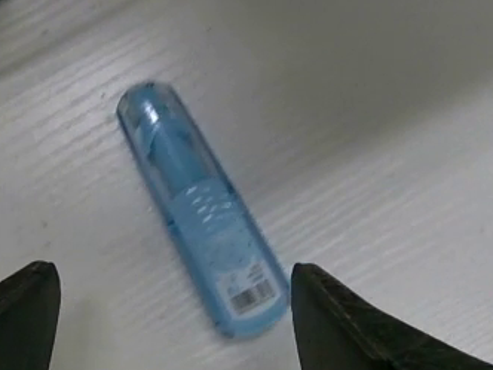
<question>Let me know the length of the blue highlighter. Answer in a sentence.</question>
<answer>At its longest, the blue highlighter measures roughly 85 millimetres.</answer>
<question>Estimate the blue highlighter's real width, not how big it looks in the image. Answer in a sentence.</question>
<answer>A grasp on the blue highlighter requires a jaw opening of about 23 millimetres.</answer>
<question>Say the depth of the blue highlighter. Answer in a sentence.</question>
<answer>The camera depth at the blue highlighter is 175 millimetres.</answer>
